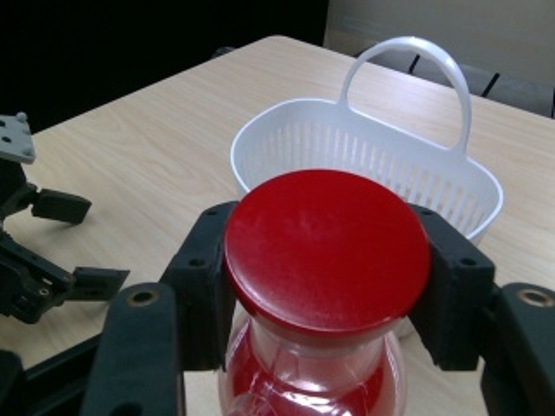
### Depth to the basket @ (368,156), please.
27.2 centimetres

### How far does the bottle cap @ (325,248) lie from the point of view of this shot?
7.1 centimetres

### Which sits in front relative to the camera, the spot at pixel (318,359) or the spot at pixel (382,153)?
the spot at pixel (318,359)

### From the camera, how far is the spot at pixel (9,167)?
21.6 centimetres

### What is the distance between the camera and the spot at pixel (165,63)?
117.3 centimetres

